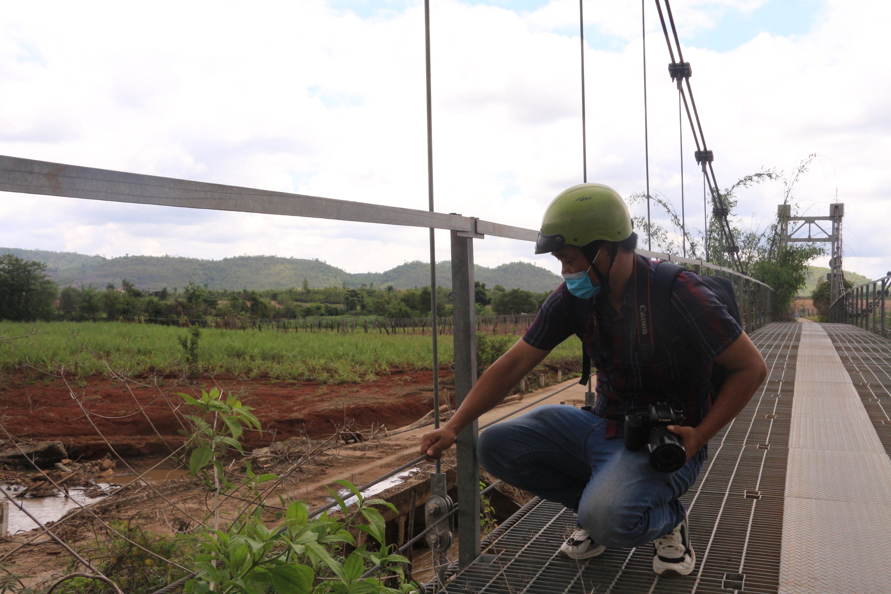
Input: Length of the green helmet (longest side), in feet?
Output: approx. 0.9 feet
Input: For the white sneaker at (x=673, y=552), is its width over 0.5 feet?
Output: nope
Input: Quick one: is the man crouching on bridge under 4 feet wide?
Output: yep
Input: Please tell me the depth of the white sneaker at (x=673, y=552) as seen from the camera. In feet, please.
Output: approx. 8.3 feet
